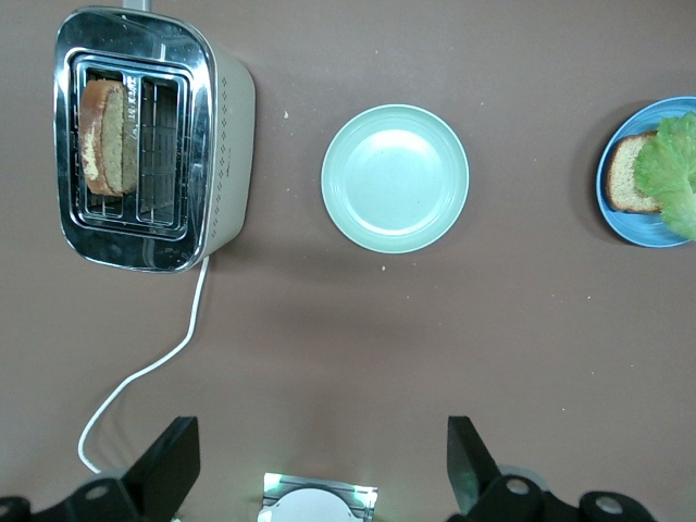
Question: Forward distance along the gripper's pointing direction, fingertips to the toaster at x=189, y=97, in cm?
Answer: 25.0 centimeters.

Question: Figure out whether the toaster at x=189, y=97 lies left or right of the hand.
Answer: Left.

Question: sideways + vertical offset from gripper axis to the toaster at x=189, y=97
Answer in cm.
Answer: Left 14.3 centimeters, up 20.0 centimeters.

